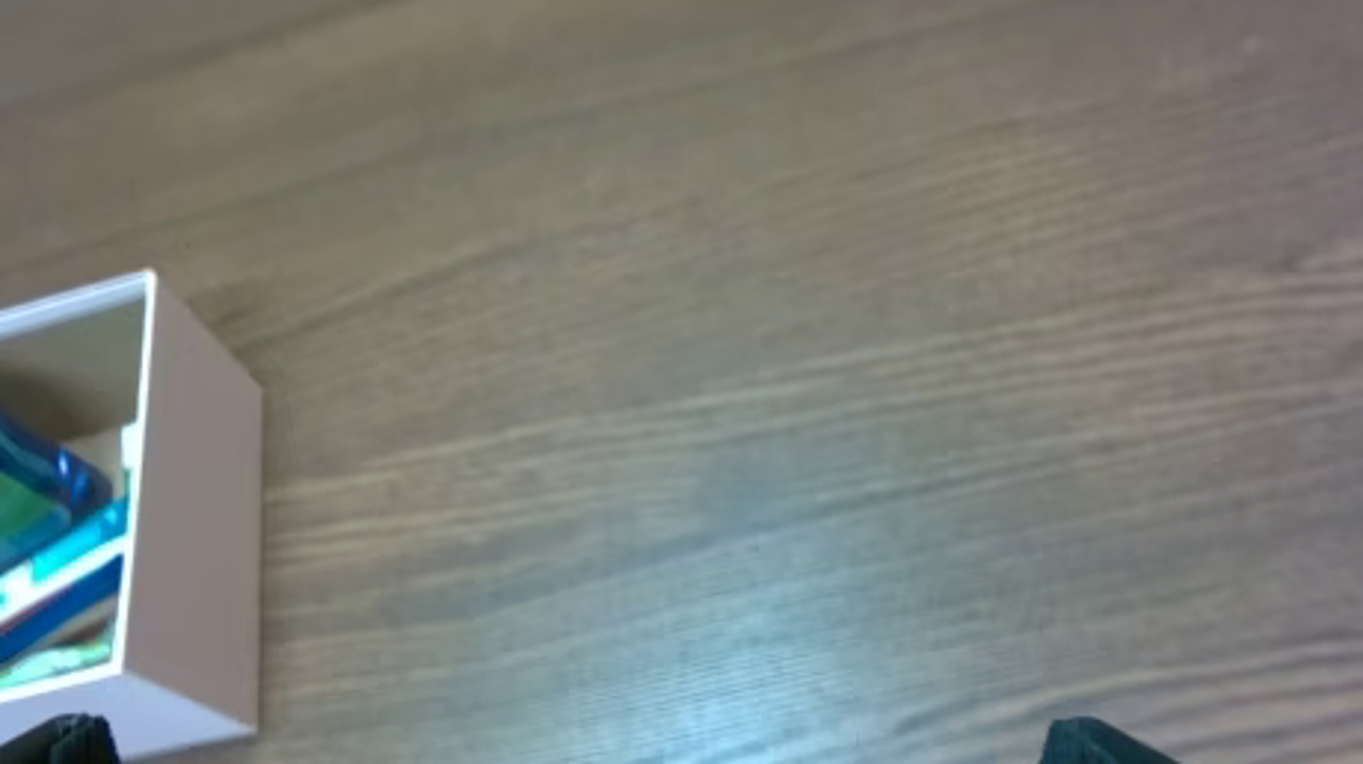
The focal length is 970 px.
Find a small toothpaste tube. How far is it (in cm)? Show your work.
Pixel: (45, 602)
Opposite edges: (8, 573), (52, 640)
Size in pixels = √((52 - 8)² + (640 - 573)²) = 80 px
Real size ≈ 3.8 cm
Distance = focal length × real size / size in pixels = 970 × 3.8 / 80 = 46.1 cm
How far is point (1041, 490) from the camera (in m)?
0.401
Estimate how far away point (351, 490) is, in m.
0.476
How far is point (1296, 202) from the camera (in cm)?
44.0
